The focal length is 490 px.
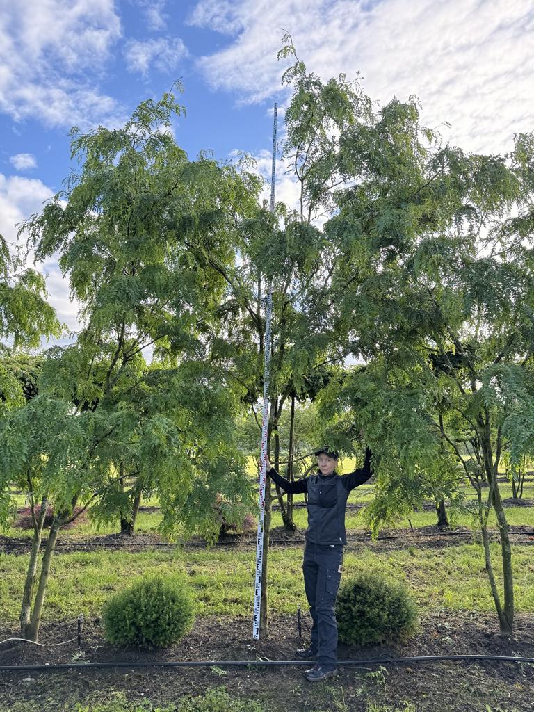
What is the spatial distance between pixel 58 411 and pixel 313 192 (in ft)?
11.5

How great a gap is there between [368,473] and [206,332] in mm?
2385

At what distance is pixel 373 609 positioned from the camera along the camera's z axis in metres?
4.88

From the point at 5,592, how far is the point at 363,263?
23.0 feet

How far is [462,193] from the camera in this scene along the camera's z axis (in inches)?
203

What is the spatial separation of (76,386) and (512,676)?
4962 millimetres

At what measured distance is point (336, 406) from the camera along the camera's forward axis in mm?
4812

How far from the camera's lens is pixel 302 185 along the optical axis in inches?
222

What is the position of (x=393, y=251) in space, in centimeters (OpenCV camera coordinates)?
(126, -104, 483)

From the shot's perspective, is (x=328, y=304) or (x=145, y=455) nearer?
(x=145, y=455)

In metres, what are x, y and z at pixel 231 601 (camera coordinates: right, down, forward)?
(-0.49, 3.45, 6.82)

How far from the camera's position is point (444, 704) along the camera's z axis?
12.7 feet

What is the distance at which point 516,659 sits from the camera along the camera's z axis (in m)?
4.50

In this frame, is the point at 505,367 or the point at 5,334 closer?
the point at 505,367

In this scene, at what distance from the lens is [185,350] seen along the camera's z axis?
17.5 ft

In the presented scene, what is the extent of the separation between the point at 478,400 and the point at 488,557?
1995 millimetres

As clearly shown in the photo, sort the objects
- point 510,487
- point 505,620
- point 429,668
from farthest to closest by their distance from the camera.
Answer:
1. point 510,487
2. point 505,620
3. point 429,668

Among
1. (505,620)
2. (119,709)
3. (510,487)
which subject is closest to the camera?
(119,709)

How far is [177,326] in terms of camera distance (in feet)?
16.4

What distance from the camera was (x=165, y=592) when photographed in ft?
16.8

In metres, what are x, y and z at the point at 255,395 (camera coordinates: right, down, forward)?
(-0.13, 0.46, 5.69)

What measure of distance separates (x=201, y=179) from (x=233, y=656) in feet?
15.5
